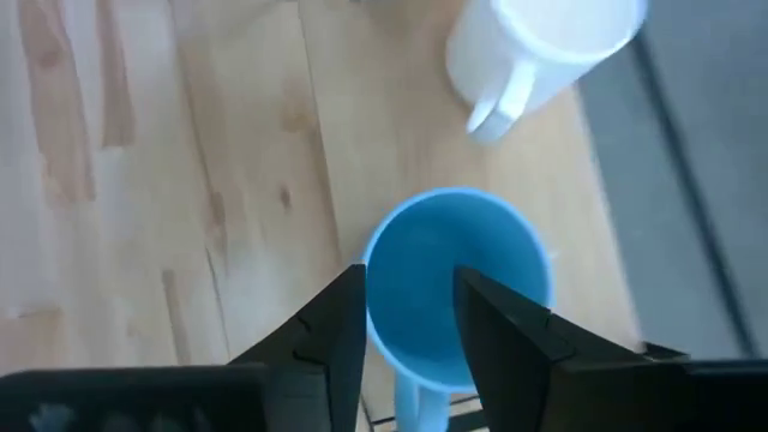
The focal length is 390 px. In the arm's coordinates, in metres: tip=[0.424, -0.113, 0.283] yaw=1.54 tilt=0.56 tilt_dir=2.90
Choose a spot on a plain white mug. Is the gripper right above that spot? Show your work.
Plain white mug: at (526, 43)
Where the gripper would land: (355, 284)
Error right in the image ≈ 0.068 m
Error up in the image ≈ 0.117 m
Image right, in the arm's axes = (cos(yaw), sin(yaw)) = (cos(1.54), sin(1.54)) = (0.031, 1.000)
Image up, in the arm's axes = (-sin(yaw), cos(yaw)) = (-1.000, 0.031)
Move = error right × image right + error up × image up = 0.068 × (0.031, 1.000) + 0.117 × (-1.000, 0.031) = (-0.115, 0.072) m
Goal = tip + move = (0.424, -0.113) + (-0.115, 0.072) = (0.309, -0.041) m
Distance to move = √((-0.115)² + 0.072²) = 0.136 m
Lined up (within 0.02 m)? 0.136 ≥ 0.02, so no
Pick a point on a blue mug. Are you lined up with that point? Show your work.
Blue mug: at (454, 227)
Where the gripper would land: (355, 284)
Error right in the image ≈ 0.041 m
Error up in the image ≈ 0.030 m
Image right, in the arm's axes = (cos(yaw), sin(yaw)) = (cos(1.54), sin(1.54)) = (0.031, 1.000)
Image up, in the arm's axes = (-sin(yaw), cos(yaw)) = (-1.000, 0.031)
Move = error right × image right + error up × image up = 0.041 × (0.031, 1.000) + 0.030 × (-1.000, 0.031) = (-0.029, 0.042) m
Goal = tip + move = (0.424, -0.113) + (-0.029, 0.042) = (0.395, -0.071) m
Distance to move = √((-0.029)² + 0.042²) = 0.051 m
Lined up (within 0.02 m)? 0.051 ≥ 0.02, so no
